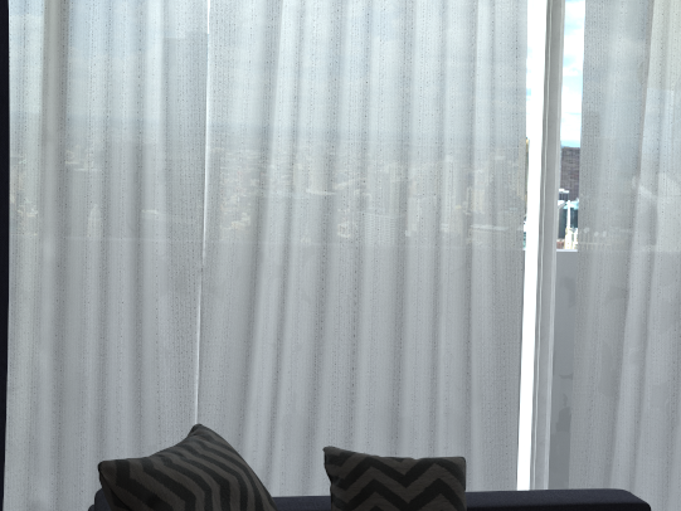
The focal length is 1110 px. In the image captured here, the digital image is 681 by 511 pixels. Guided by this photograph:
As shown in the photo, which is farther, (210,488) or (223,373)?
(223,373)

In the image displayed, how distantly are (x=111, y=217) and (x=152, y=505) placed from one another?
1.26 meters

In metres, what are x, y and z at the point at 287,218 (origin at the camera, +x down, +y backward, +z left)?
(-0.12, -3.68, 0.17)

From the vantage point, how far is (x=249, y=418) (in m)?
3.68

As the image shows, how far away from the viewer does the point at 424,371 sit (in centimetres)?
382

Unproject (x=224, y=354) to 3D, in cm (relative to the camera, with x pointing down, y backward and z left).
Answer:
(33, -370, 38)

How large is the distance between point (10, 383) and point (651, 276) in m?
2.19

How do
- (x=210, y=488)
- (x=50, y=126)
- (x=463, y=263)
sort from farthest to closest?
(x=463, y=263) > (x=50, y=126) > (x=210, y=488)

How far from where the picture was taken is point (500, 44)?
3.83 m

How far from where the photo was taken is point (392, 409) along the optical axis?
3.76 meters

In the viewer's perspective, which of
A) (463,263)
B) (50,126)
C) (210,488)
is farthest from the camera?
(463,263)

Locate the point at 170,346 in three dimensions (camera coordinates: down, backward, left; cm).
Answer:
(30, -363, 55)

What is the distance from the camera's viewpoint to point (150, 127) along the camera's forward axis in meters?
3.60

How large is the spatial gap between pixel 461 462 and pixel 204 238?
1.12m

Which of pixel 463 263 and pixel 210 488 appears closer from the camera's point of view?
pixel 210 488

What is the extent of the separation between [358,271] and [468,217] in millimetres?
421

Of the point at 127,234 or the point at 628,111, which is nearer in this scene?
the point at 127,234

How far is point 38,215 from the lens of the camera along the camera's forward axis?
140 inches

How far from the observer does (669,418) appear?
3932 mm

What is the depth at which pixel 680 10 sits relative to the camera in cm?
392

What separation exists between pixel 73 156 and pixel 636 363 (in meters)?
2.05

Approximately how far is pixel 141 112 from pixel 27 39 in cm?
42

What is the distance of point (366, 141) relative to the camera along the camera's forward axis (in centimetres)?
372
